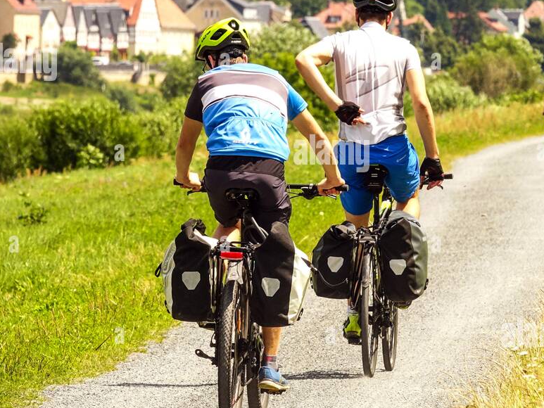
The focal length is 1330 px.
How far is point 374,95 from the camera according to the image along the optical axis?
8081mm

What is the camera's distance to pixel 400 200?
845cm

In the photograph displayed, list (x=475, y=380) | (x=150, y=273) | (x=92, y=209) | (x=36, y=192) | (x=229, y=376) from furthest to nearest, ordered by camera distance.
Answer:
(x=36, y=192)
(x=92, y=209)
(x=150, y=273)
(x=475, y=380)
(x=229, y=376)

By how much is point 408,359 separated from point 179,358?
1.67 m

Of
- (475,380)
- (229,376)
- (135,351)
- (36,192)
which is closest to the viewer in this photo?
(229,376)

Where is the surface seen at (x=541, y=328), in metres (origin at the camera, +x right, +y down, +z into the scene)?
(1.85, 0.85, 9.06)

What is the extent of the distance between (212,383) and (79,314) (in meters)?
2.45

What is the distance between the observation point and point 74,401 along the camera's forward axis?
8267 mm

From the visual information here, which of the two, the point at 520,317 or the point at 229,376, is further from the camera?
the point at 520,317

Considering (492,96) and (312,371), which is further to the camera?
(492,96)

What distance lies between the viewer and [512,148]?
103 ft

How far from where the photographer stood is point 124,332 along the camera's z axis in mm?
10270

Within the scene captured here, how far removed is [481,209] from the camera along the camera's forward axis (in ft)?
59.2

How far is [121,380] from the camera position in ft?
29.1

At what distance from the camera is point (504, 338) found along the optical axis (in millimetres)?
9487

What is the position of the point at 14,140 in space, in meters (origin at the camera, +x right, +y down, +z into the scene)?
(-7.95, -1.97, 41.38)

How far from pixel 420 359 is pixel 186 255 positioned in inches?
101

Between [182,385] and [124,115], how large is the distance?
3703 centimetres

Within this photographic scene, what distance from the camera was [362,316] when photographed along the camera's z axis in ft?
26.9

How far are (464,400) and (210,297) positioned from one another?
1.66 m

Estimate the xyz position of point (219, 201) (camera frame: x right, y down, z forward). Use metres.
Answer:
(-0.29, -0.01, 7.24)

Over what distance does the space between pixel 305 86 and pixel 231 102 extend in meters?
41.1

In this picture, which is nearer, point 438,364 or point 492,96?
point 438,364
